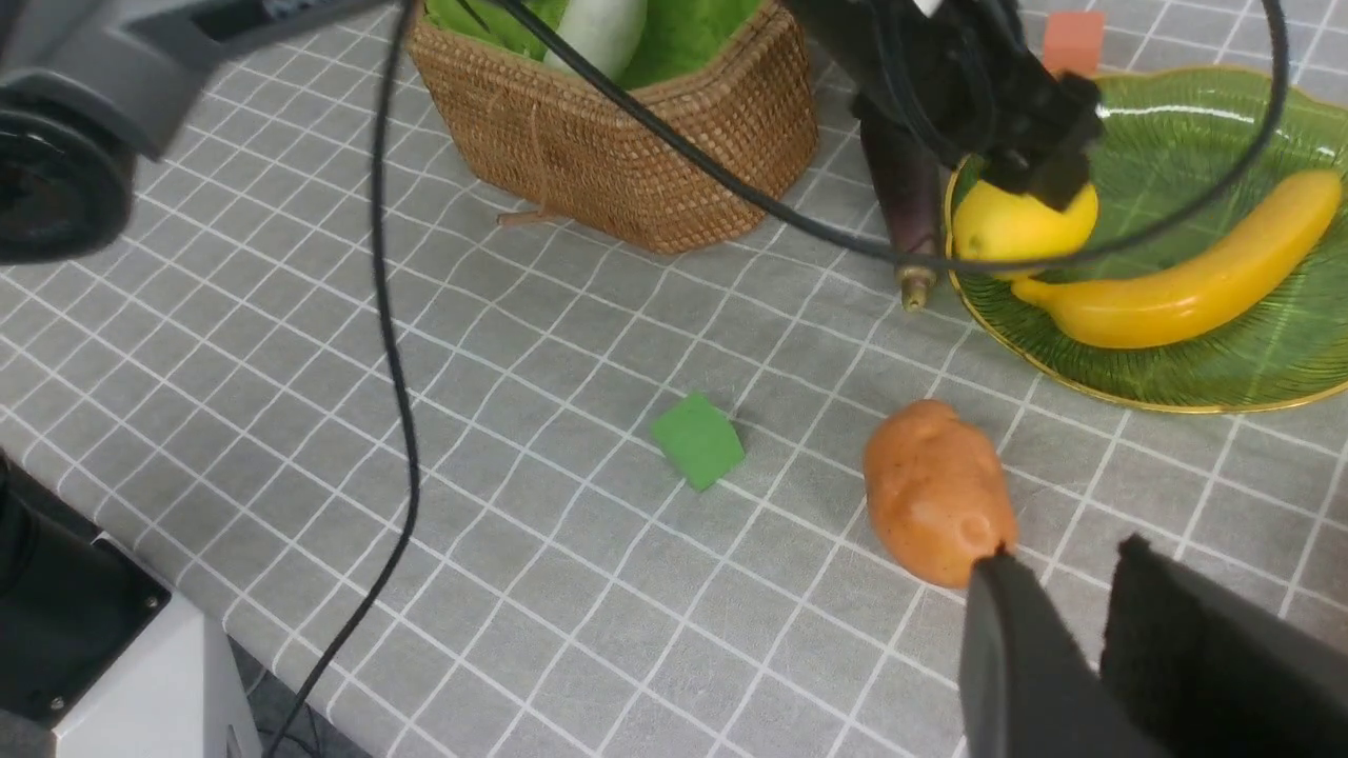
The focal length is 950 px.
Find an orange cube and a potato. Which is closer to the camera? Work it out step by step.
Orange cube: pixel (1071, 40), depth ≈ 63.1 cm
Potato: pixel (933, 487), depth ≈ 44.8 cm
Depths: 44.8 < 63.1
Closer: potato
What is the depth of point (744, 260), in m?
0.633
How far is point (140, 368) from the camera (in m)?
0.697
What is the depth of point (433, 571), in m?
0.550
